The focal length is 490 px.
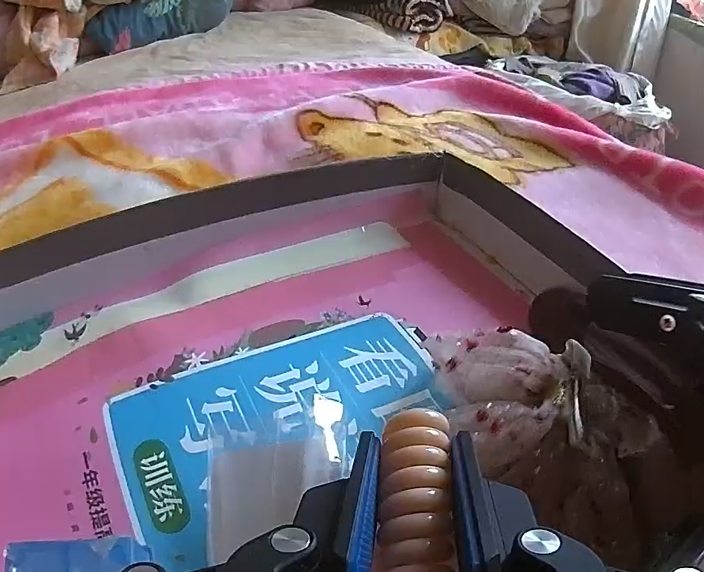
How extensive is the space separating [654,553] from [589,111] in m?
1.22

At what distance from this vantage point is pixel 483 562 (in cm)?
6.9

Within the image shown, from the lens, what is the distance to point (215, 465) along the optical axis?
0.14 meters

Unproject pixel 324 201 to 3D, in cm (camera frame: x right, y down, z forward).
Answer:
(-1.5, -4.4, 25.2)

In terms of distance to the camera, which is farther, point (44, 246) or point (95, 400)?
point (44, 246)

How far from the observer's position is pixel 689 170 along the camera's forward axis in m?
0.34

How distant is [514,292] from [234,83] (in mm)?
430

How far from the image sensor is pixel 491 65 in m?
1.31

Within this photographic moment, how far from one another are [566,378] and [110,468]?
0.498 ft

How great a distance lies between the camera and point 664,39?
1330 millimetres

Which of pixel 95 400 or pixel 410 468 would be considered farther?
pixel 95 400

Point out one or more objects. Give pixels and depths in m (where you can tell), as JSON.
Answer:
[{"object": "sheer speckled hair bow", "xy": [516, 382], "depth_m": 0.141}, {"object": "blue label", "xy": [254, 430]}, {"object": "amber spiral hair tie", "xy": [415, 540]}]

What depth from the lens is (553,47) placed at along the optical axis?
1.44 meters

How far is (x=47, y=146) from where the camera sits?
1.157ft

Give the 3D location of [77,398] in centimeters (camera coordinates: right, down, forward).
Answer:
(-10.7, 4.0, 16.3)

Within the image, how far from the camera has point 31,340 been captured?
0.610 feet

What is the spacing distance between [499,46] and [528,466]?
158.7 centimetres

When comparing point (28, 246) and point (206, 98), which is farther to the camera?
point (206, 98)
